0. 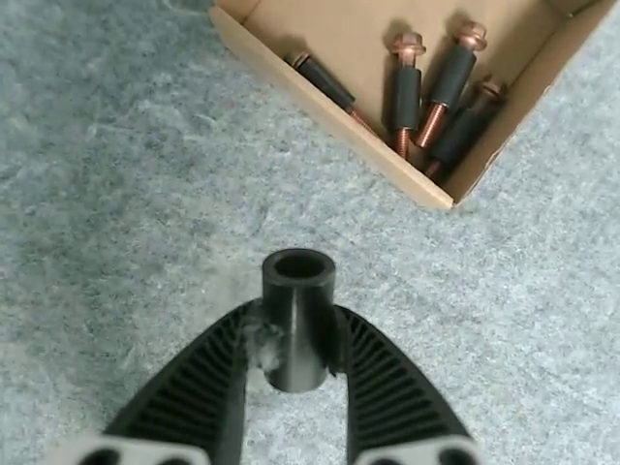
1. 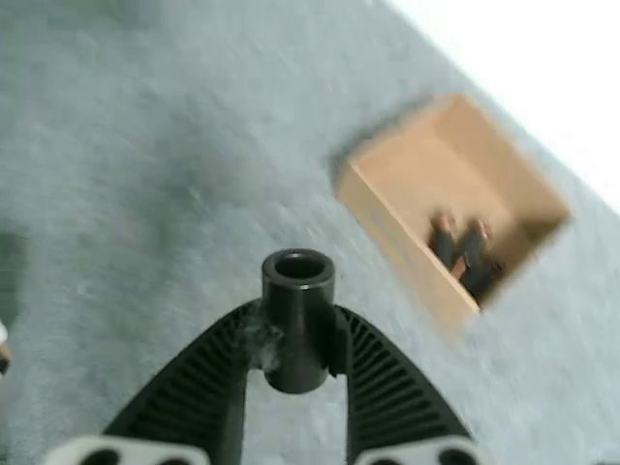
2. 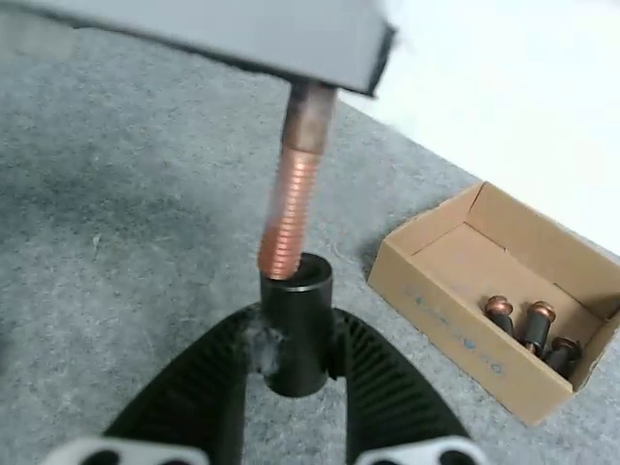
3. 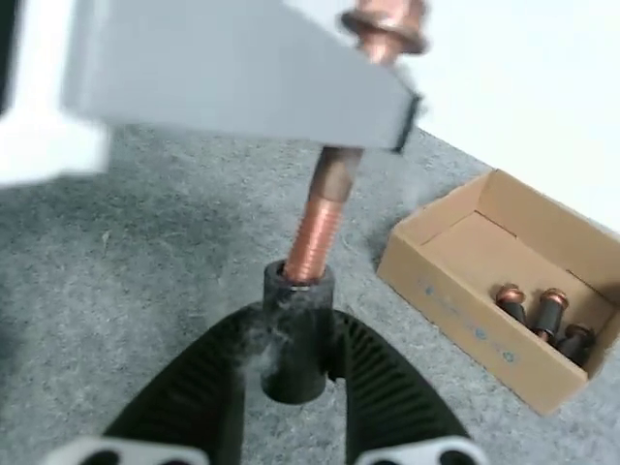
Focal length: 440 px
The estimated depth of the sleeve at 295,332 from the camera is 11.3 cm.
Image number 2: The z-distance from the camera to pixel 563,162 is 45.2 cm.
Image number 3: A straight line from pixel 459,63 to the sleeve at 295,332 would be 45.0 cm long.
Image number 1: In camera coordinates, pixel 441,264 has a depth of 33.9 cm.
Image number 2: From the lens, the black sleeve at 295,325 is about 11.4 cm away.
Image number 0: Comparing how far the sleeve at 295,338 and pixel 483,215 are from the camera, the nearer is the sleeve at 295,338.
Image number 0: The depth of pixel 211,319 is 26.7 cm.
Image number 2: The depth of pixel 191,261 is 33.9 cm.
